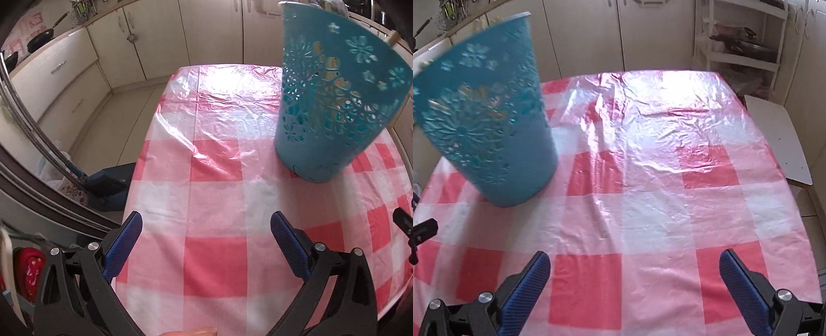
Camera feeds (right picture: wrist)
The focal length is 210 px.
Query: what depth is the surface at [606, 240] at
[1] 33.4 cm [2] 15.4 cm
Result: 2
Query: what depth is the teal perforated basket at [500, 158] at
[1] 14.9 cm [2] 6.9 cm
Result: 1
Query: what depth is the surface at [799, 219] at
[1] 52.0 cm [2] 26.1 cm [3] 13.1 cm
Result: 3
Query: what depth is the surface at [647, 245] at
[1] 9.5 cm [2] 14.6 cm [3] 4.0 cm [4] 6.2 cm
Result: 2
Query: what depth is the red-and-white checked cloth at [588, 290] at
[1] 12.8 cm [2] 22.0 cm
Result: 1
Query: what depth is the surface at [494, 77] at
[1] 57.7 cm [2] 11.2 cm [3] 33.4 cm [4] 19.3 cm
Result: 2
